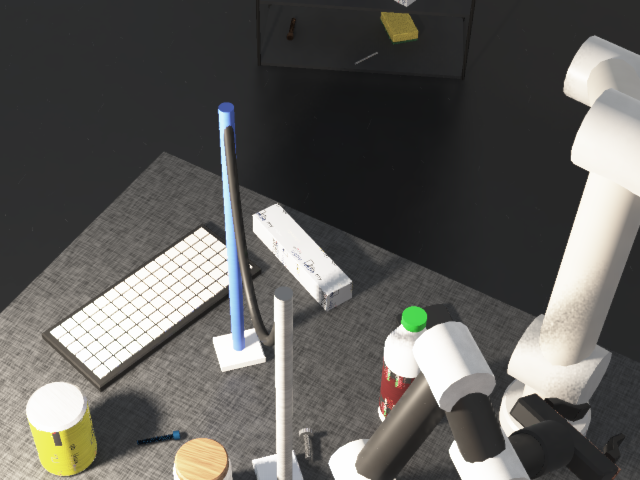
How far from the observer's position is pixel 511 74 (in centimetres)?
299.5

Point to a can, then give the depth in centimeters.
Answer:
[62, 428], 141.2 centimeters

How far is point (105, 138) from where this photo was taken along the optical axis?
2.803 m

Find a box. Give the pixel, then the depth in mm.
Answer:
(302,257), 1699 mm

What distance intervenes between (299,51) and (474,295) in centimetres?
146.6

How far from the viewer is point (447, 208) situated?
8.751 feet

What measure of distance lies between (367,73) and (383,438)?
186.0 centimetres

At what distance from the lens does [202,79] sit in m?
2.958

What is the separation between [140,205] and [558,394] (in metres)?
0.732

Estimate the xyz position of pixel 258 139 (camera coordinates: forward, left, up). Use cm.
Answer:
(281.1, 14.8, 24.2)

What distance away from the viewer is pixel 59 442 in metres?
1.428

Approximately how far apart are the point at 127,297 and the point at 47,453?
29.2cm

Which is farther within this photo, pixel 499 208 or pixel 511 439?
pixel 499 208

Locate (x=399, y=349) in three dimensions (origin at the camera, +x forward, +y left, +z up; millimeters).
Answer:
(1436, -98, -135)

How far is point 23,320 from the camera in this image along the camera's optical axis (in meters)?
1.659

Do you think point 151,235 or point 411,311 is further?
point 151,235

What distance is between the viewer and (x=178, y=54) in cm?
302.4

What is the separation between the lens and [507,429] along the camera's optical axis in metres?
1.529

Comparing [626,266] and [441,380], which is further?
[626,266]
